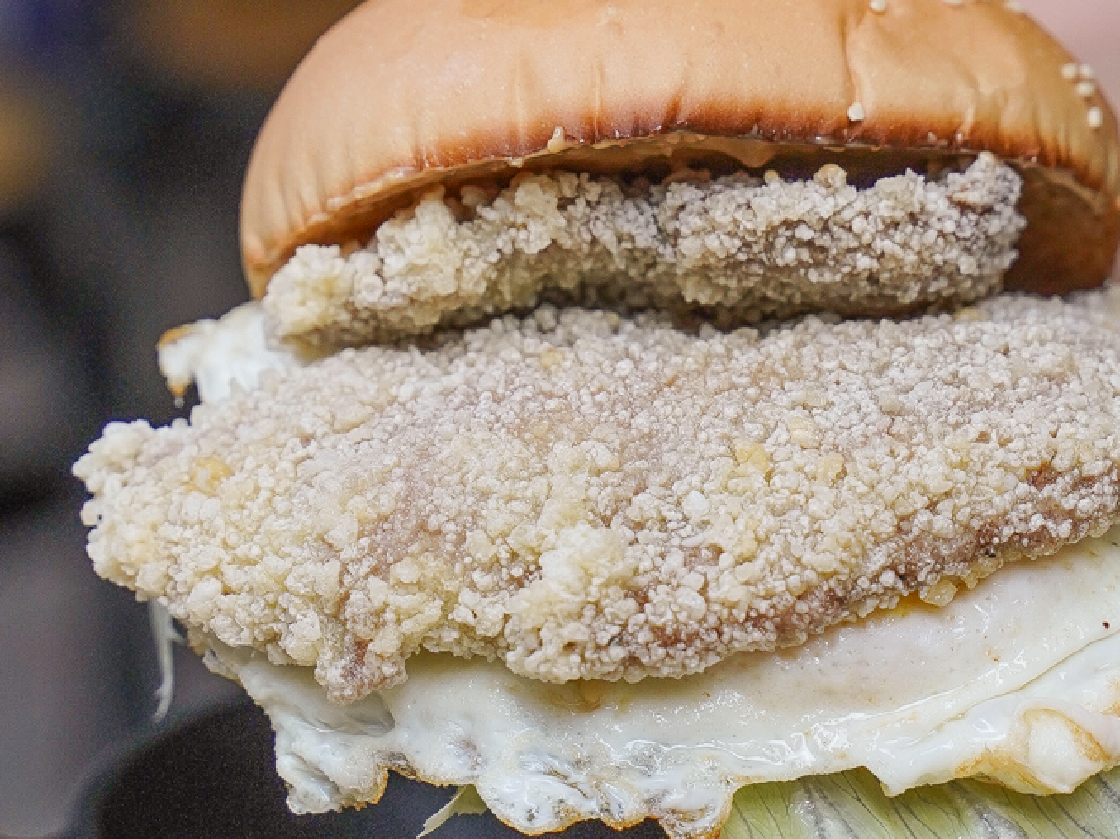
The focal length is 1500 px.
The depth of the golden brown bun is 19 centimetres.
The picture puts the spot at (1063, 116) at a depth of 21 centimetres.
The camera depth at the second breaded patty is 19 centimetres.
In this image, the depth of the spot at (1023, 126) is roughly 21 centimetres.
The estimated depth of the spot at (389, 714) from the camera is 20 centimetres.
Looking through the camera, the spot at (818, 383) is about 20 centimetres away.
